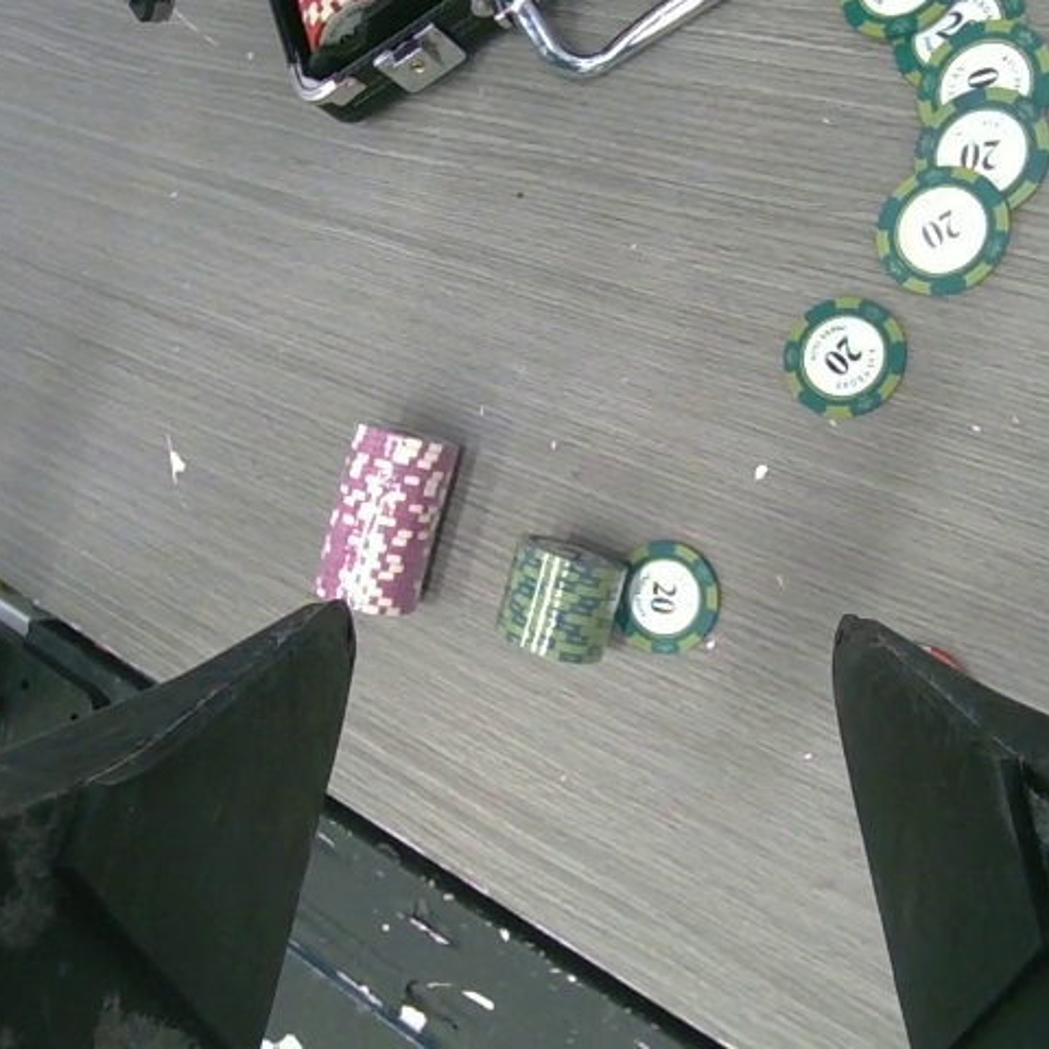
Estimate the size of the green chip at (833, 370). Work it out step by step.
Physical span: about 3.9 cm
Edge pixels: (802, 402), (888, 315)
Span in the image = sqrt((888 - 802)^2 + (402 - 315)^2) = 122 px
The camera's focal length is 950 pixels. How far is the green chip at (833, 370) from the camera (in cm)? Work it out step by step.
Depth = focal length * physical span / span in the image = 950 * 3.9 / 122 = 30.4 cm
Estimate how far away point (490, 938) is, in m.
0.366
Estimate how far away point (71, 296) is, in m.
0.472
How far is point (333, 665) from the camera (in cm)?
14.3
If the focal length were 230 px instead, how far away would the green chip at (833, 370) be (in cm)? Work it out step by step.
Depth = focal length * physical span / span in the image = 230 * 3.9 / 122 = 7.4 cm
